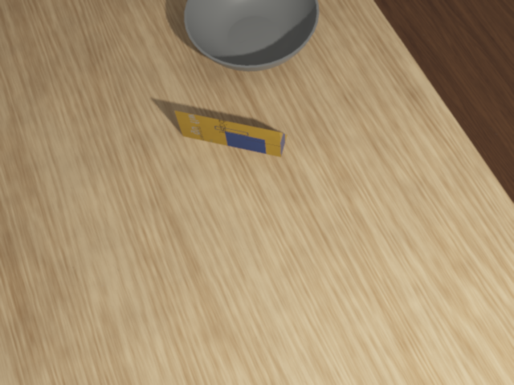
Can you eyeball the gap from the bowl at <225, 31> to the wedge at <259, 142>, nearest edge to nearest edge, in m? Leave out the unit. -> 0.065
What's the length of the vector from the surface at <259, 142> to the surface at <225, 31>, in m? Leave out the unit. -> 0.191
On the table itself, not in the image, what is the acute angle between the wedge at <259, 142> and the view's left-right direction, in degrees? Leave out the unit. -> 15
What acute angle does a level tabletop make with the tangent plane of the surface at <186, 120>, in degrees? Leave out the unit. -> 90
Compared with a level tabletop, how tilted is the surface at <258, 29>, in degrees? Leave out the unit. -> 0
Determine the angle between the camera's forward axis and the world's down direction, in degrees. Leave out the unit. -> 25
